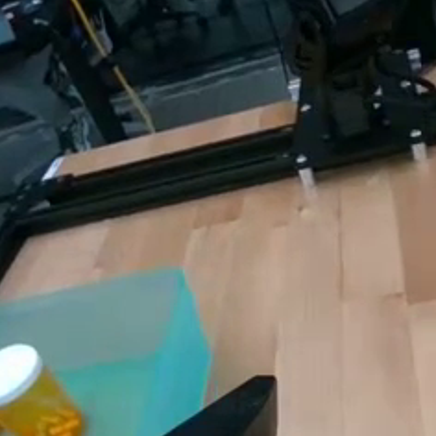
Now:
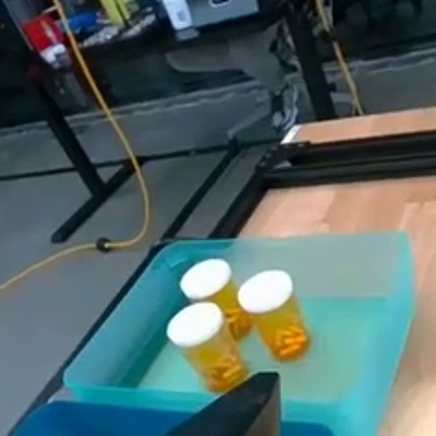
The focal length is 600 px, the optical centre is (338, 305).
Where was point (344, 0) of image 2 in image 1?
[126, 27]
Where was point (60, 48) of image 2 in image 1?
out of view
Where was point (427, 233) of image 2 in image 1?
[218, 261]
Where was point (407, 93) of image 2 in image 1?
[207, 115]
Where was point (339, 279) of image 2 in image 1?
[112, 337]
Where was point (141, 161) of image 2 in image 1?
out of view
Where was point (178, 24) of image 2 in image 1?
out of view
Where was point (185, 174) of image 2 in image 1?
out of view
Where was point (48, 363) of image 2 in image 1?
out of view
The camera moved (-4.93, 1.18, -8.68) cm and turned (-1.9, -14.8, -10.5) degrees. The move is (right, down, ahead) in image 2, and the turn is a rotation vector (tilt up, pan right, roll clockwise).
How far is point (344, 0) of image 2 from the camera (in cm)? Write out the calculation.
Same point in image 1: (126, 27)
Lens distortion: small
Without the rotation = (126, 27) rotated by (1.9, 14.8, 10.5) degrees = (340, -4)
Shift in x = 340 - 344 = -4 px, too small to triangulate
Depth by eye ≈ 368.7 cm
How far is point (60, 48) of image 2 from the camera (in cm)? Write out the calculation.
Same point in image 1: out of view, so can't triangulate
Depth by eye ≈ 227.2 cm
